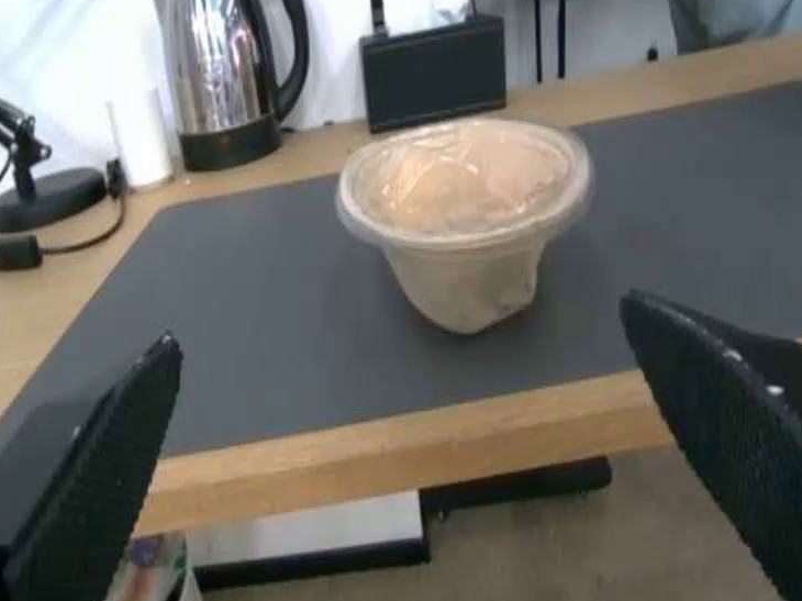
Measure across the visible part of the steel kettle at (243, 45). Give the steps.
Actual size ≈ 19.7 cm
Opposite edges: (166, 55), (308, 38)
Size in pixels = √((308 - 166)² + (55 - 38)²) = 143 px
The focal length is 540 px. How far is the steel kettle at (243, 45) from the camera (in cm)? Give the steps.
Depth = focal length × actual size / size in pixels = 540 × 19.7 / 143 = 74.4 cm
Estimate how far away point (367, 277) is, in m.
0.379
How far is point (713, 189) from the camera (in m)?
0.400
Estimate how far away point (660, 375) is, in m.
0.107
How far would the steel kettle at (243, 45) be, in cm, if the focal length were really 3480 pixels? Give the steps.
Depth = focal length × actual size / size in pixels = 3480 × 19.7 / 143 = 479.4 cm
